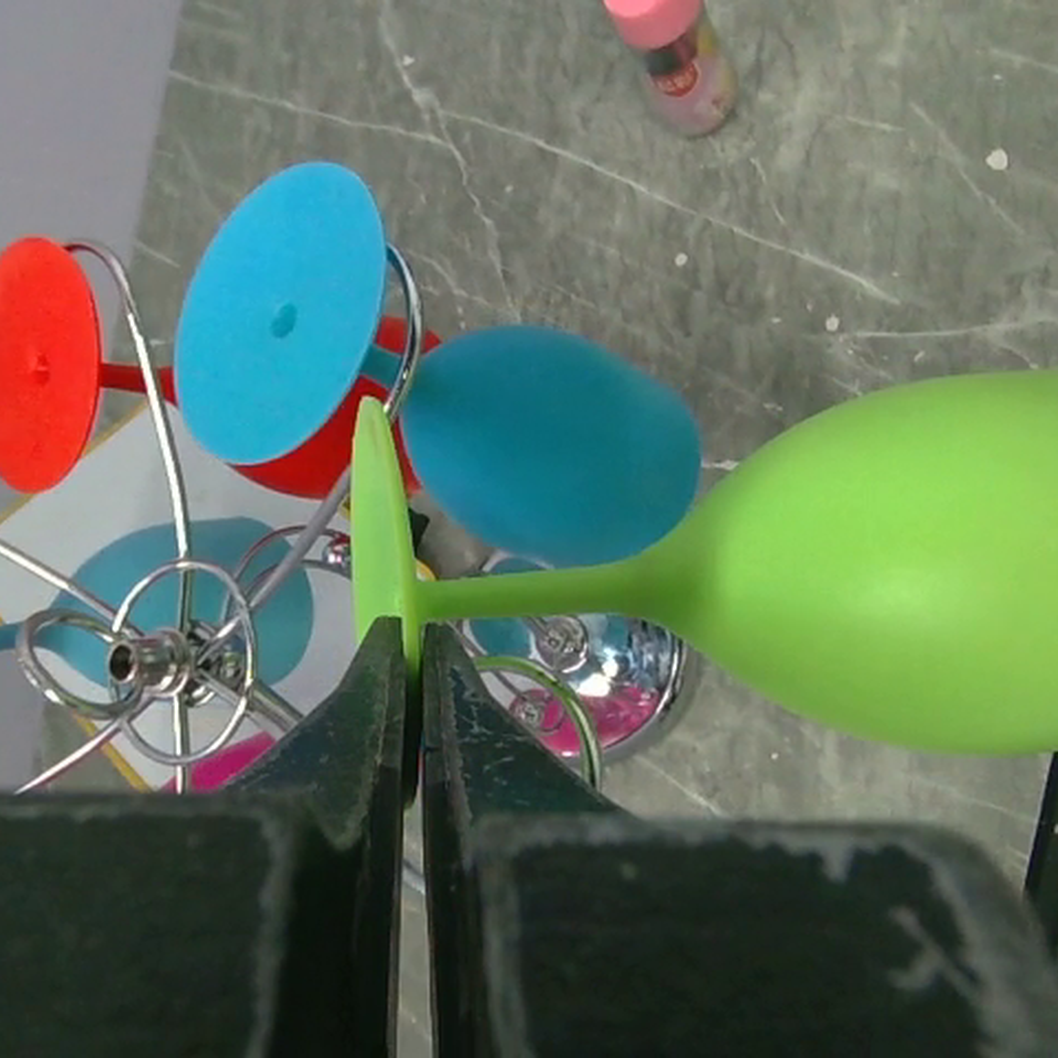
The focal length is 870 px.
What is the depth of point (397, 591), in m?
0.14
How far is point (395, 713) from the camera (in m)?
0.10
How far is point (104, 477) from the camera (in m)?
0.63
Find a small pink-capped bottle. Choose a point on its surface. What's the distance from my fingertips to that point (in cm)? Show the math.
Where the fingertips would meet: at (434, 644), depth: about 14.9 cm
Small pink-capped bottle: at (673, 31), depth: about 41.5 cm
Ahead = object depth - fingertip depth = 41.5 - 14.9 = 26.6 cm
Right of the fingertips: about 11.8 cm
Down from the fingertips: about -26.3 cm
Total distance = sqrt(ahead^2 + right^2 + down^2) = sqrt(26.6^2 + 11.8^2 + (-26.3)^2) = 39.2 cm
